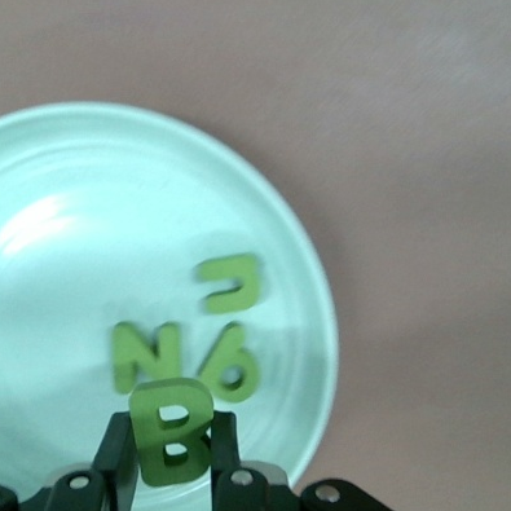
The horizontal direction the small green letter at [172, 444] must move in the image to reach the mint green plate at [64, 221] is left.
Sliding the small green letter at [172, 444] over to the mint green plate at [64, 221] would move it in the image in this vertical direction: up.
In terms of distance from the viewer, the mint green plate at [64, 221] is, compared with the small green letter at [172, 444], farther.
